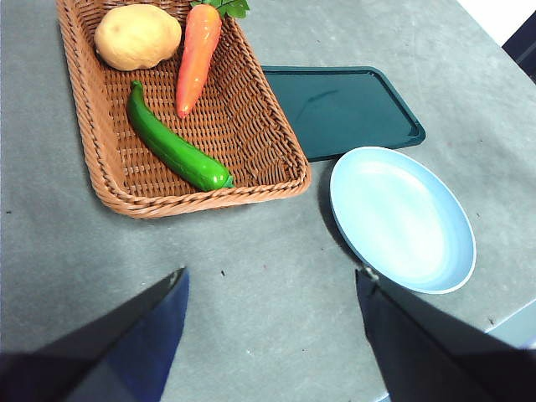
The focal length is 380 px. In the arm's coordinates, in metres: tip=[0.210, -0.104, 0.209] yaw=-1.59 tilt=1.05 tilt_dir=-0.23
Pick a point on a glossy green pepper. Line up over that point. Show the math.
Glossy green pepper: at (174, 149)
Where the gripper would land: (181, 392)
Gap right in the image ≈ -0.043 m
Gap up in the image ≈ 0.191 m
Image right, in the arm's axes = (cos(yaw), sin(yaw)) = (cos(-1.59), sin(-1.59)) = (-0.019, -1.000)
Image up, in the arm's axes = (-sin(yaw), cos(yaw)) = (1.000, -0.019)
Move = gap right × image right + gap up × image up = -0.043 × (-0.019, -1.000) + 0.191 × (1.000, -0.019) = (0.192, 0.039) m
Target = tip + move = (0.210, -0.104) + (0.192, 0.039) = (0.402, -0.065) m
Distance to move = √(0.192² + 0.039²) = 0.196 m
Lined up before the move (within 0.02 m)? 0.196 ≥ 0.02, so no
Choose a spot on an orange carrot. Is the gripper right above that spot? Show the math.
Orange carrot: at (198, 56)
Where the gripper would land: (181, 392)
Gap right in the image ≈ -0.038 m (measured in the arm's xy plane; from this camera angle, the point appears right of the landing spot)
Gap up in the image ≈ 0.319 m
Image right, in the arm's axes = (cos(yaw), sin(yaw)) = (cos(-1.59), sin(-1.59)) = (-0.019, -1.000)
Image up, in the arm's axes = (-sin(yaw), cos(yaw)) = (1.000, -0.019)
Move = gap right × image right + gap up × image up = -0.038 × (-0.019, -1.000) + 0.319 × (1.000, -0.019) = (0.320, 0.032) m
Target = tip + move = (0.210, -0.104) + (0.320, 0.032) = (0.530, -0.072) m
Distance to move = √(0.320² + 0.032²) = 0.322 m
Lined up (within 0.02 m)? 0.322 ≥ 0.02, so no
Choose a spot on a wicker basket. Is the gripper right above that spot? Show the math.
Wicker basket: at (276, 176)
Where the gripper would land: (181, 392)
Gap right in the image ≈ 0.058 m
Gap up in the image ≈ 0.191 m
Image right, in the arm's axes = (cos(yaw), sin(yaw)) = (cos(-1.59), sin(-1.59)) = (-0.019, -1.000)
Image up, in the arm's axes = (-sin(yaw), cos(yaw)) = (1.000, -0.019)
Move = gap right × image right + gap up × image up = 0.058 × (-0.019, -1.000) + 0.191 × (1.000, -0.019) = (0.190, -0.062) m
Target = tip + move = (0.210, -0.104) + (0.190, -0.062) = (0.400, -0.166) m
Distance to move = √(0.190² + (-0.062)²) = 0.200 m
Lined up (within 0.02 m)? 0.200 ≥ 0.02, so no
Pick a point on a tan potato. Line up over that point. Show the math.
Tan potato: at (137, 37)
Where the gripper would land: (181, 392)
Gap right in the image ≈ -0.100 m
Gap up in the image ≈ 0.307 m
Image right, in the arm's axes = (cos(yaw), sin(yaw)) = (cos(-1.59), sin(-1.59)) = (-0.019, -1.000)
Image up, in the arm's axes = (-sin(yaw), cos(yaw)) = (1.000, -0.019)
Move = gap right × image right + gap up × image up = -0.100 × (-0.019, -1.000) + 0.307 × (1.000, -0.019) = (0.309, 0.094) m
Target = tip + move = (0.210, -0.104) + (0.309, 0.094) = (0.519, -0.010) m
Distance to move = √(0.309² + 0.094²) = 0.323 m
Lined up before the move (within 0.02 m)? 0.323 ≥ 0.02, so no
